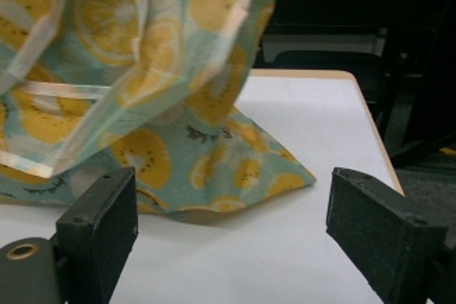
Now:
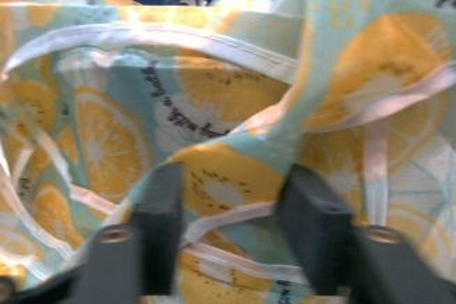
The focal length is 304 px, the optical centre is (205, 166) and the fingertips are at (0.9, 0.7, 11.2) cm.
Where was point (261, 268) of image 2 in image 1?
[76, 89]
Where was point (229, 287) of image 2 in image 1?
[62, 118]
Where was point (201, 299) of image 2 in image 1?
[39, 129]
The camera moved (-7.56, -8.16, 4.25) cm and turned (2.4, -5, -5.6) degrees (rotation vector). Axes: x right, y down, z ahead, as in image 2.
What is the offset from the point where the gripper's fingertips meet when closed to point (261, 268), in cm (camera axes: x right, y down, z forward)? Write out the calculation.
Same point in image 1: (76, 89)
Lens distortion: small
With the camera's turn undone = (76, 89) rotated by (-2.4, 5, 5.6) degrees = (114, 94)
Parallax in y = 94 - 268 = -174 px
Pixels from centre = 94 - 166 = -72 px
Depth = (focal length * move down - pixels from centre * move ahead) / parallax = (304 * (-8.16) - (-72) * 4.25) / (-174) = (-2480.64 - (-306)) / (-174) = -2174.64 / (-174) = 12.5 cm
Right of the camera = (x - centre x) * depth / focal length = (261 - 205) * 12.5 / 304 = 2.3 cm
Down from the camera = (y - centre y) * depth / focal length = (268 - 166) * 12.5 / 304 = 4.2 cm
Offset = (right, down, depth) - fingertips = (2.3, 4.2, 12.5) - (0.9, 0.7, 11.2) = (1.4, 3.5, 1.3) cm
Between the fingers? no
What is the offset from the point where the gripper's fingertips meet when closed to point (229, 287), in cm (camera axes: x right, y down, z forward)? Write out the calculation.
Same point in image 1: (62, 118)
Lens distortion: small
With the camera's turn undone = (62, 118) rotated by (-2.4, 5, 5.6) degrees = (98, 121)
Parallax in y = 121 - 287 = -166 px
Pixels from centre = 121 - 166 = -45 px
Depth = (focal length * move down - pixels from centre * move ahead) / parallax = (304 * (-8.16) - (-45) * 4.25) / (-166) = (-2480.64 - (-191.25)) / (-166) = -2289.39 / (-166) = 13.8 cm
Right of the camera = (x - centre x) * depth / focal length = (229 - 205) * 13.8 / 304 = 1.1 cm
Down from the camera = (y - centre y) * depth / focal length = (287 - 166) * 13.8 / 304 = 5.5 cm
Offset = (right, down, depth) - fingertips = (1.1, 5.5, 13.8) - (0.9, 0.7, 11.2) = (0.2, 4.8, 2.6) cm
Between the fingers? no
